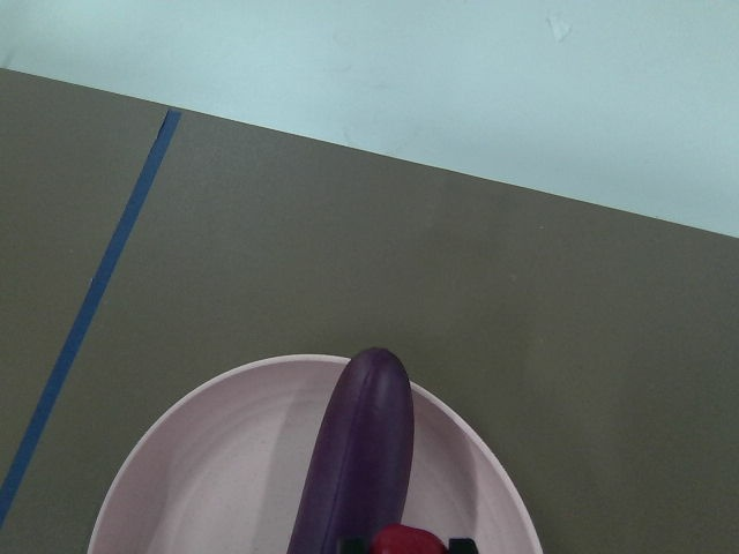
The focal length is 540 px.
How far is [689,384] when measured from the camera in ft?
0.77

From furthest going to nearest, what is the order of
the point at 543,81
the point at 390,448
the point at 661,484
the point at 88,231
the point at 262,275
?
the point at 543,81 → the point at 88,231 → the point at 262,275 → the point at 661,484 → the point at 390,448

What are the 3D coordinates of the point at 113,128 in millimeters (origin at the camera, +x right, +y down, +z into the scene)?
(-162, -95, 339)

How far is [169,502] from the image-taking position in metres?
0.26

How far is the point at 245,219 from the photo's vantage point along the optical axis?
0.30 m

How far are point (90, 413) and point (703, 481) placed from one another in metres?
0.30

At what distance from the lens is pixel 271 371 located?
24.8cm

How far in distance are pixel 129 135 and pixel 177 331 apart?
0.13 meters

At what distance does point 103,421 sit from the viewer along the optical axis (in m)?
0.29

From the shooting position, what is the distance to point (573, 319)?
25.1 centimetres

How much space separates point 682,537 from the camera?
0.22 meters

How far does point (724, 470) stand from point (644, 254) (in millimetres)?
98

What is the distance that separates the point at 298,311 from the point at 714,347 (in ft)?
0.64

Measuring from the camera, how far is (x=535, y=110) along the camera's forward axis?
38.8 cm

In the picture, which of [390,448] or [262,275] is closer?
[390,448]

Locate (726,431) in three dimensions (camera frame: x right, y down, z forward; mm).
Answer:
(152, 64, 226)

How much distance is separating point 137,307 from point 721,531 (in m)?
0.30

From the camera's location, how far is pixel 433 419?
233 mm

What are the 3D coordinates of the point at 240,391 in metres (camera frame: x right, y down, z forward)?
(-0.061, 0.054, 0.255)

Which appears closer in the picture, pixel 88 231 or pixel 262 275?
pixel 262 275

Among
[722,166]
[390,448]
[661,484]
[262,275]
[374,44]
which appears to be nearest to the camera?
[390,448]

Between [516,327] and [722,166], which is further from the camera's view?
[722,166]
